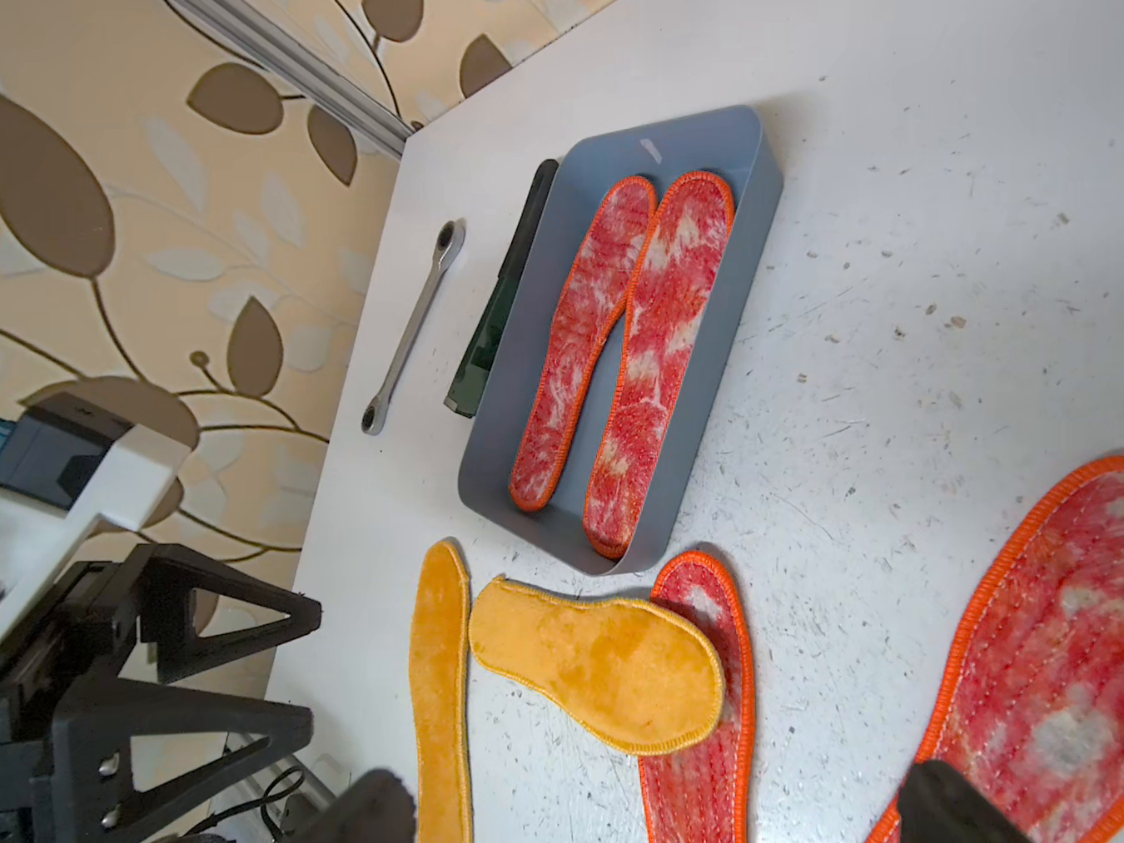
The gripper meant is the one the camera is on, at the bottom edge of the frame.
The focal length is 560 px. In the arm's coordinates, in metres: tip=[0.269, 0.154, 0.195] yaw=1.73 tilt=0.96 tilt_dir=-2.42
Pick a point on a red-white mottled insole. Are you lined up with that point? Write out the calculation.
Red-white mottled insole: at (678, 268)
Going straight down, the gripper lands at: (914, 728)
Error right in the image ≈ -0.104 m
Error up in the image ≈ 0.252 m
Image right, in the arm's axes = (cos(yaw), sin(yaw)) = (cos(1.73), sin(1.73)) = (-0.159, 0.987)
Image up, in the arm's axes = (-sin(yaw), cos(yaw)) = (-0.987, -0.159)
Move = error right × image right + error up × image up = -0.104 × (-0.159, 0.987) + 0.252 × (-0.987, -0.159) = (-0.232, -0.143) m
Target = tip + move = (0.269, 0.154) + (-0.232, -0.143) = (0.037, 0.011) m
Distance to move = √((-0.232)² + (-0.143)²) = 0.273 m
Lined up (within 0.02 m)? 0.273 ≥ 0.02, so no
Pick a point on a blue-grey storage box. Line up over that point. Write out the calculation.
Blue-grey storage box: at (717, 139)
Going straight down, the gripper lands at: (914, 728)
Error right in the image ≈ -0.067 m
Error up in the image ≈ 0.318 m
Image right, in the arm's axes = (cos(yaw), sin(yaw)) = (cos(1.73), sin(1.73)) = (-0.159, 0.987)
Image up, in the arm's axes = (-sin(yaw), cos(yaw)) = (-0.987, -0.159)
Move = error right × image right + error up × image up = -0.067 × (-0.159, 0.987) + 0.318 × (-0.987, -0.159) = (-0.303, -0.117) m
Target = tip + move = (0.269, 0.154) + (-0.303, -0.117) = (-0.034, 0.037) m
Distance to move = √((-0.303)² + (-0.117)²) = 0.325 m
Already lined up (within 0.02 m)? 0.325 ≥ 0.02, so no
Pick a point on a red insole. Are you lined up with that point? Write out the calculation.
Red insole: at (589, 309)
Going straight down, the gripper lands at: (914, 728)
Error right in the image ≈ -0.185 m
Error up in the image ≈ 0.258 m
Image right, in the arm's axes = (cos(yaw), sin(yaw)) = (cos(1.73), sin(1.73)) = (-0.159, 0.987)
Image up, in the arm's axes = (-sin(yaw), cos(yaw)) = (-0.987, -0.159)
Move = error right × image right + error up × image up = -0.185 × (-0.159, 0.987) + 0.258 × (-0.987, -0.159) = (-0.225, -0.224) m
Target = tip + move = (0.269, 0.154) + (-0.225, -0.224) = (0.044, -0.070) m
Distance to move = √((-0.225)² + (-0.224)²) = 0.317 m
Lined up (within 0.02 m)? 0.317 ≥ 0.02, so no
